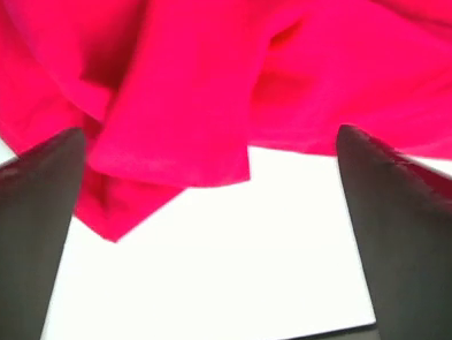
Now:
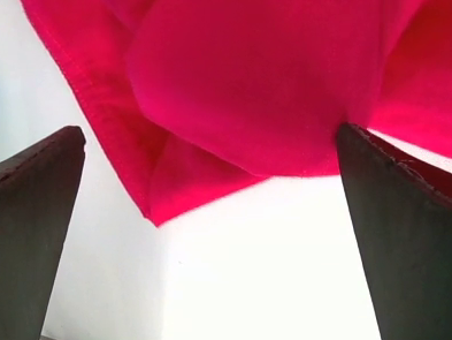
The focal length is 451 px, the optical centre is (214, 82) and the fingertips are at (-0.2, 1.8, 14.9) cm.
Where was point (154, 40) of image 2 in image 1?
[122, 128]
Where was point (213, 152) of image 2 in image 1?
[156, 183]
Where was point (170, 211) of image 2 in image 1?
[124, 229]
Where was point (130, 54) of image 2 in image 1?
[102, 136]
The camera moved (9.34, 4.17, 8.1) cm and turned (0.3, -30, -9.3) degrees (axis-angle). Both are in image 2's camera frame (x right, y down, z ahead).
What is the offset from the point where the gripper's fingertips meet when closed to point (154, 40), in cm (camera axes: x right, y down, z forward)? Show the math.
In image 1: (122, 128)
Lens distortion: small
Without the rotation = (122, 128) rotated by (-0.3, 30, 9.3) degrees = (357, 136)
Parallax in x = 357 − 154 = 203 px
Pixels from centre = 357 − 214 = 143 px
Depth = (focal length × move right − pixels from centre × move ahead) / parallax = (451 × 9.34 − 143 × 8.1) / 203 = (4212.34 − 1158.3) / 203 = 3054.04 / 203 = 15.0 cm
Right of the camera = (x − centre x) × depth / focal length = (154 − 214) × 15.0 / 451 = -2.0 cm
Down from the camera = (y − centre y) × depth / focal length = (40 − 82) × 15.0 / 451 = -1.4 cm
From the fingertips = (right, down, depth) − fingertips = (-2.0, -1.4, 15.0) − (-0.2, 1.8, 14.9) = (-1.8, -3.2, 0.1) cm
If I closed now, would that point be between the fingertips? no
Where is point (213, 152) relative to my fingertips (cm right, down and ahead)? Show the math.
In image 1: (156, 183)
Lens distortion: small
Without the rotation = (156, 183) rotated by (-0.3, 30, 9.3) degrees = (384, 201)
Parallax in x = 384 − 213 = 171 px
Pixels from centre = 384 − 214 = 170 px
Depth = (focal length × move right − pixels from centre × move ahead) / parallax = (451 × 9.34 − 170 × 8.1) / 171 = (4212.34 − 1377) / 171 = 2835.34 / 171 = 16.6 cm
Right of the camera = (x − centre x) × depth / focal length = (213 − 214) × 16.6 / 451 = 0.0 cm
Down from the camera = (y − centre y) × depth / focal length = (152 − 82) × 16.6 / 451 = 2.6 cm
From the fingertips = (right, down, depth) − fingertips = (0.0, 2.6, 16.6) − (-0.2, 1.8, 14.9) = (0.2, 0.8, 1.7) cm
If I closed now, would that point be between the fingertips? maybe
